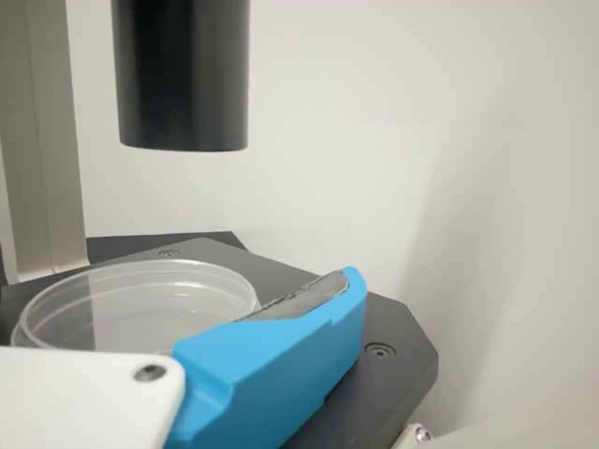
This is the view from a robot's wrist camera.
A string stretched from point (38,175) to point (65,106) would measure 1.6 inches.
From the lens, point (21,281) is about 8.8 inches away.
Looking at point (217,74) and point (18,187), the one further back is point (18,187).
Point (60,136) lies at roughly 9.1 inches from the camera.
